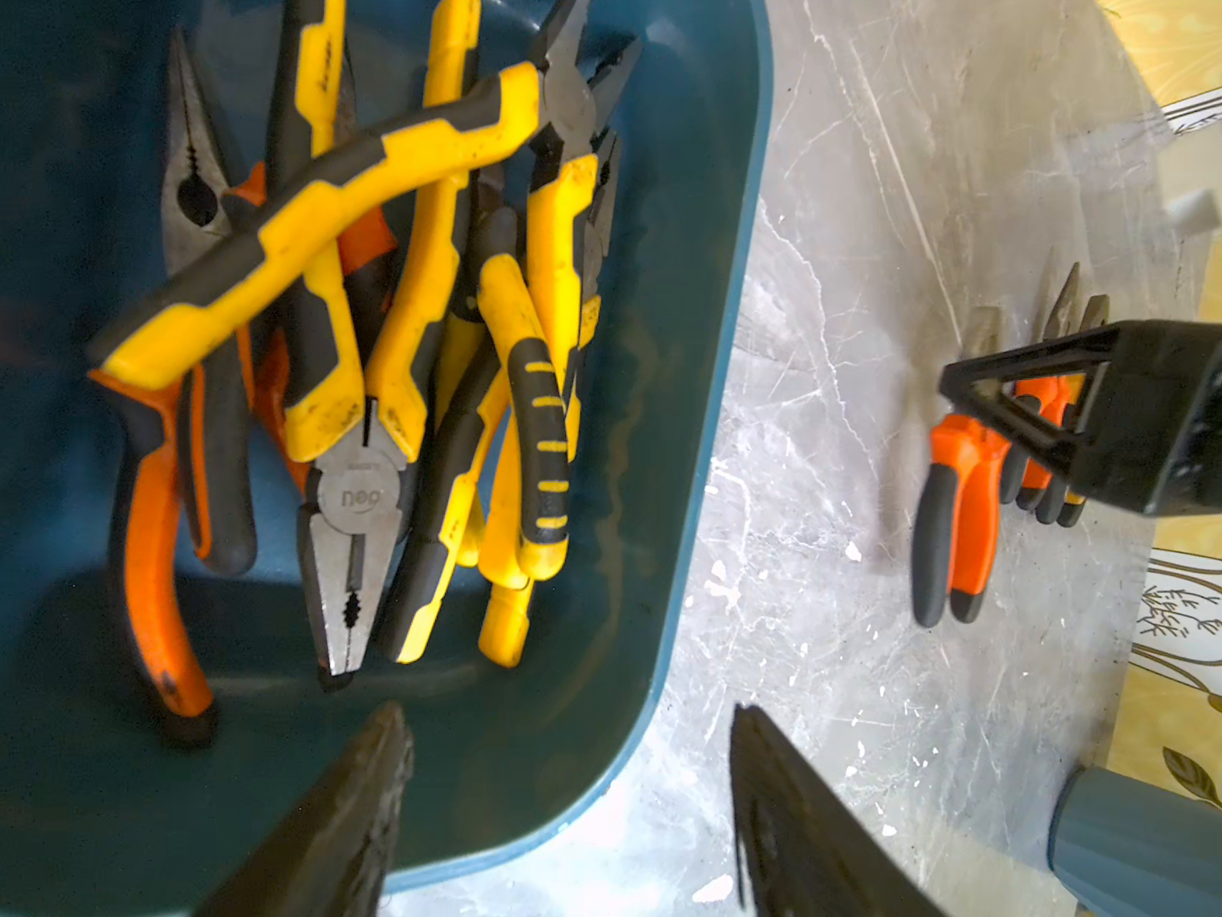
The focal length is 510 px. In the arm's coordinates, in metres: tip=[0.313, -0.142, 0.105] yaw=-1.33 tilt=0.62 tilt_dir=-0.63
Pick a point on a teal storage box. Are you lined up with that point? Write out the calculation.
Teal storage box: pixel (10, 797)
Going straight down, the gripper lands at: (432, 575)
Gap right in the picture ≈ -0.094 m
Gap up in the picture ≈ -0.015 m
Picture right, in the arm's axes = (cos(yaw), sin(yaw)) = (cos(-1.33), sin(-1.33)) = (0.238, -0.971)
Picture up, in the arm's axes = (-sin(yaw), cos(yaw)) = (0.971, 0.238)
Move = gap right × picture right + gap up × picture up = -0.094 × (0.238, -0.971) + (-0.015) × (0.971, 0.238) = (-0.037, 0.088) m
Goal = tip + move = (0.313, -0.142) + (-0.037, 0.088) = (0.276, -0.054) m
Length of the move = √((-0.037)² + 0.088²) = 0.095 m
Lined up (within 0.02 m)? 0.095 ≥ 0.02, so no
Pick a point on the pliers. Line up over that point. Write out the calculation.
Pliers: pixel (957, 520)
Going straight down, the gripper lands at: (432, 575)
Gap right in the picture ≈ 0.264 m
Gap up in the picture ≈ -0.005 m, after correcting for the viewing angle (in raw pixels, the point is above the landing spot)
Picture right, in the arm's axes = (cos(yaw), sin(yaw)) = (cos(-1.33), sin(-1.33)) = (0.238, -0.971)
Picture up, in the arm's axes = (-sin(yaw), cos(yaw)) = (0.971, 0.238)
Move = gap right × picture right + gap up × picture up = 0.264 × (0.238, -0.971) + (-0.005) × (0.971, 0.238) = (0.058, -0.258) m
Goal = tip + move = (0.313, -0.142) + (0.058, -0.258) = (0.371, -0.400) m
Length of the move = √(0.058² + (-0.258)²) = 0.264 m
Lined up before moving (within 0.02 m)? 0.264 ≥ 0.02, so no
